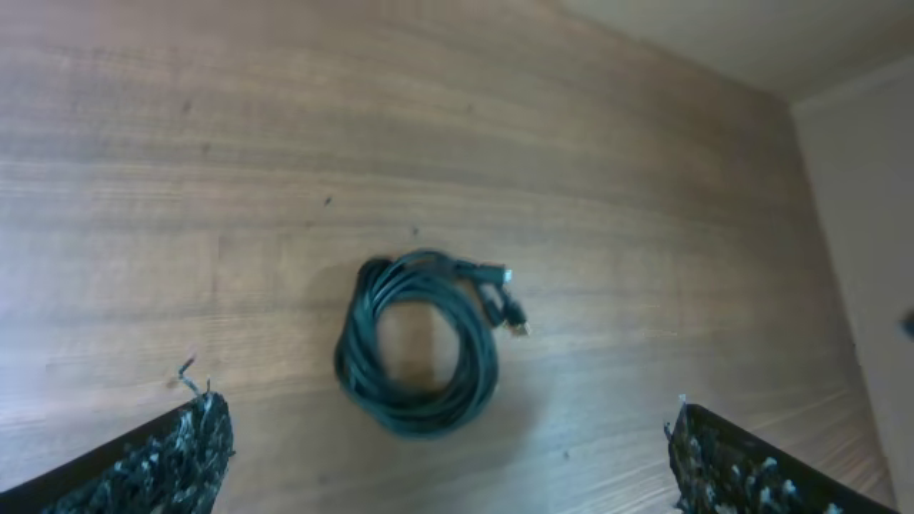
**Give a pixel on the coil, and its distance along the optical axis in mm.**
416,344, 343 mm

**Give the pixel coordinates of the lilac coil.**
I'd need a view that shows the lilac coil, and this one doesn't.

